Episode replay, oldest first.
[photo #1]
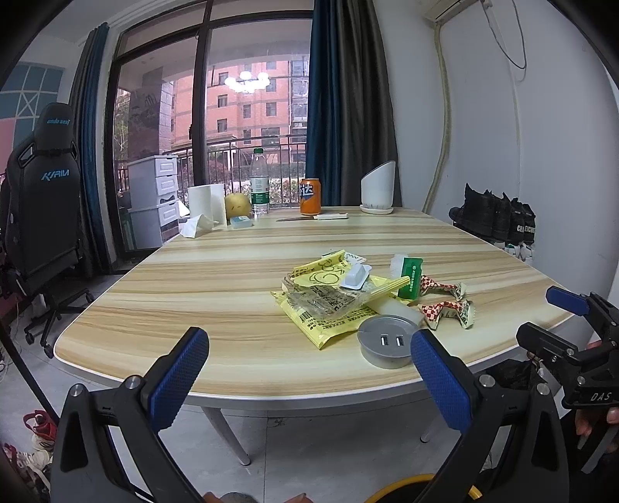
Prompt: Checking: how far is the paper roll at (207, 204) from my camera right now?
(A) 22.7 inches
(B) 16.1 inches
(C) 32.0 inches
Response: A

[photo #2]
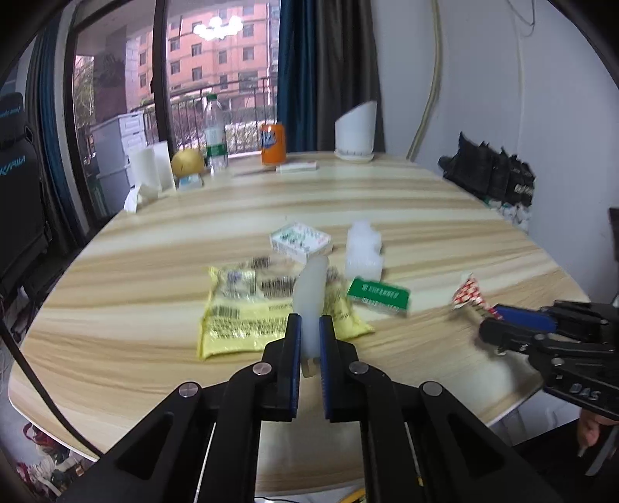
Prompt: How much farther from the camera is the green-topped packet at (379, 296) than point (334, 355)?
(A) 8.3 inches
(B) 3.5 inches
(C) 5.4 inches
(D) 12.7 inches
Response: B

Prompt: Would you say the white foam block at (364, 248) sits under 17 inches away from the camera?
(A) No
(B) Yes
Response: B

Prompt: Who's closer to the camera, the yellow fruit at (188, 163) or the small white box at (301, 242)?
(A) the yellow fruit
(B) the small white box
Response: B

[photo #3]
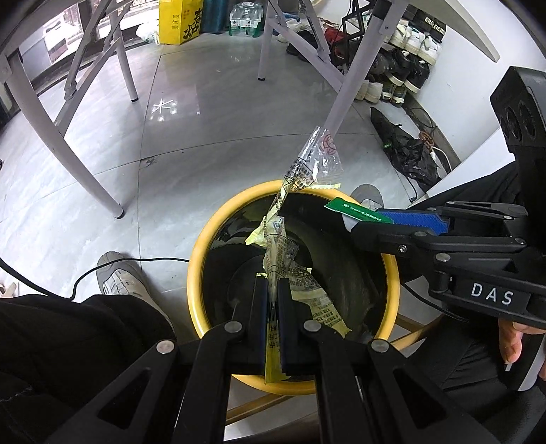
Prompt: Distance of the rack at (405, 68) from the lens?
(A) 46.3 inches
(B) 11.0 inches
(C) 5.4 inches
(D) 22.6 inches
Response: D

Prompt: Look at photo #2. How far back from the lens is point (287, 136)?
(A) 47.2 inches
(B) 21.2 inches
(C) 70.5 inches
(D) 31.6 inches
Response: A

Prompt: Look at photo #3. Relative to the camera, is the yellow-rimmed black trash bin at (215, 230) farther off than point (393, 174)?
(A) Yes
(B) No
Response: B

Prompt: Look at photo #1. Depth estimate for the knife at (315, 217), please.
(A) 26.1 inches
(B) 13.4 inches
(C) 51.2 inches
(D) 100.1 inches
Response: A

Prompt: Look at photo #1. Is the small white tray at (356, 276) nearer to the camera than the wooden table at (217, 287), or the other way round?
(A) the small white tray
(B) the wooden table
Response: A

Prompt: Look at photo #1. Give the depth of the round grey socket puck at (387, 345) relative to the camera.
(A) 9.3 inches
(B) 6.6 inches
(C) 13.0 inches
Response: B

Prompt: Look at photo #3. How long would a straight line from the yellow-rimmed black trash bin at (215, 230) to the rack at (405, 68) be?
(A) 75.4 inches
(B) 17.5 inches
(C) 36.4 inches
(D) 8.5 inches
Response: C

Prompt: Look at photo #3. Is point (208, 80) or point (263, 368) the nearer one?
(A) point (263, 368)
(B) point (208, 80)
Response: A

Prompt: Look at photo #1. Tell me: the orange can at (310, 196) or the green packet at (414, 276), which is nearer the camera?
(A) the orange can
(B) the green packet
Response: B

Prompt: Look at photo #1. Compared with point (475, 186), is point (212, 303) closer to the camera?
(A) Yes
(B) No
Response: A

